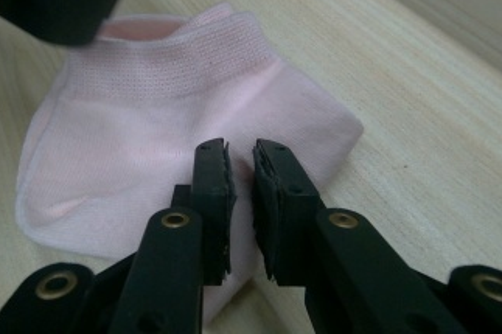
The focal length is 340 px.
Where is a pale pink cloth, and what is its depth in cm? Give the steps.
Location: (177, 81)
Endpoints: (87, 253), (263, 38)
Apparent size = √((263 - 87)² + (253 - 38)²) = 278 px
Actual size ≈ 8.2 cm
Depth = focal length · actual size / apparent size = 340 · 8.2 / 278 = 10.0 cm
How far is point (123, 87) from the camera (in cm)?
10.3
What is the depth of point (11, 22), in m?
0.076
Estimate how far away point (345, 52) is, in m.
0.136
